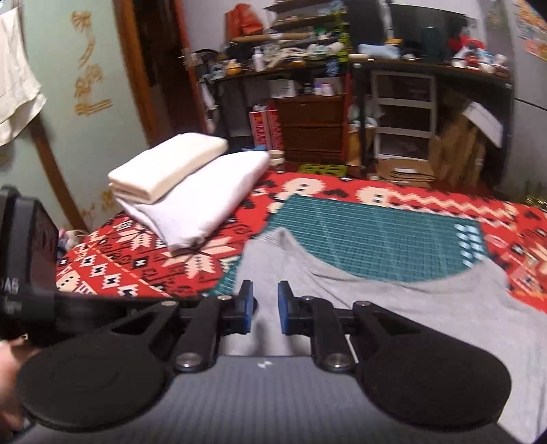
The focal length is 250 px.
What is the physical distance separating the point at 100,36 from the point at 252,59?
3.687 ft

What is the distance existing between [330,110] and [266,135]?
0.623 metres

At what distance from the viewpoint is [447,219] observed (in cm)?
28.2

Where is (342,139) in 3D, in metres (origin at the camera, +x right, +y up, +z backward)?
(0.504, 0.546, -1.526)

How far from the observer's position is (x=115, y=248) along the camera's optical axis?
0.352m

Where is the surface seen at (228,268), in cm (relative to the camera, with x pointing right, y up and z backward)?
(-4.1, -5.1, -28.2)

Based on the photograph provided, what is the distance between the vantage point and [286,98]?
5.298 feet

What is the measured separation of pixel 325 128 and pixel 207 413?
1.716 m

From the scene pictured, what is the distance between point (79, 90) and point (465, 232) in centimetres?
172.1

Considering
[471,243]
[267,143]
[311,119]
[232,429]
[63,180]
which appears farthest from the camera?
[267,143]

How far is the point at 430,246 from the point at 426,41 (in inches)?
54.48

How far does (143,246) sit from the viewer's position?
1.139 feet

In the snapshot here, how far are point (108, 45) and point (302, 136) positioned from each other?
58.78 inches

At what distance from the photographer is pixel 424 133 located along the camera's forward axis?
142.6cm

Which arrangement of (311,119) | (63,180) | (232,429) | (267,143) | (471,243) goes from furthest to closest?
(267,143)
(311,119)
(63,180)
(471,243)
(232,429)

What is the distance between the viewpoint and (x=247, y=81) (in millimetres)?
2051

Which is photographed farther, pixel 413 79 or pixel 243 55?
pixel 243 55

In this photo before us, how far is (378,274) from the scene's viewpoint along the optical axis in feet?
0.776

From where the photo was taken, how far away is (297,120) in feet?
5.438

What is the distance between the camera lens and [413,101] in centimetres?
135.5

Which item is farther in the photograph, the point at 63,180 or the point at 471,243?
the point at 63,180

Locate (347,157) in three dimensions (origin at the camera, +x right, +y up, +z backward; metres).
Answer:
(0.550, 0.443, -1.579)

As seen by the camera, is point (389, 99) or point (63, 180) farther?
point (389, 99)
